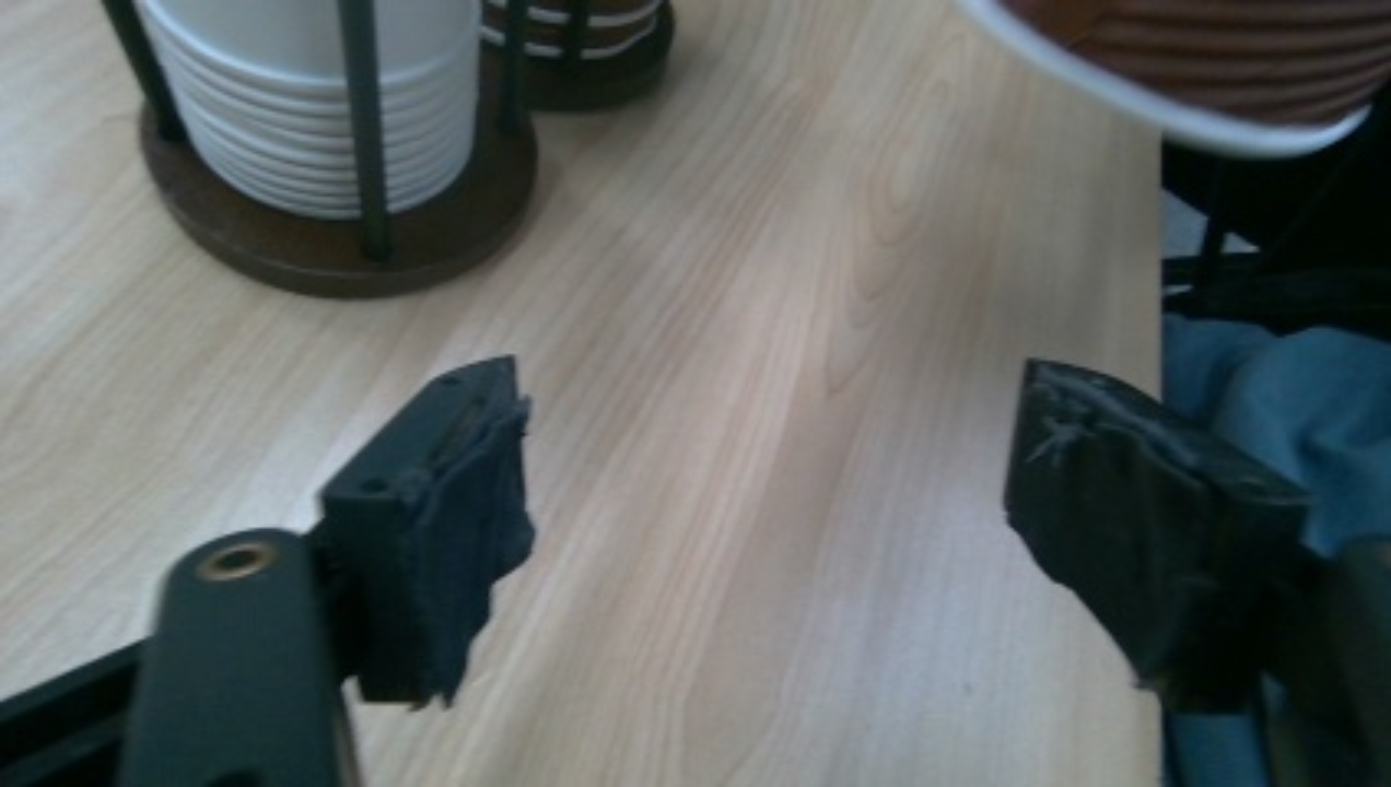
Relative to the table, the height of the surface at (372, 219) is 29 mm.
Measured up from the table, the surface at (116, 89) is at 0 mm.
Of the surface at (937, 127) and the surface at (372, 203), the surface at (372, 203) is higher.
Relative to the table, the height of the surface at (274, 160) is 31 mm.
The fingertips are 89 mm off the table.
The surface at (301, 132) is 42 mm above the table.
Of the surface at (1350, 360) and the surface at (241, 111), the surface at (1350, 360) is lower.
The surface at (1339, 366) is 20 mm above the table.
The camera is 181 mm above the table.
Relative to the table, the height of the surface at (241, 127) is 38 mm.
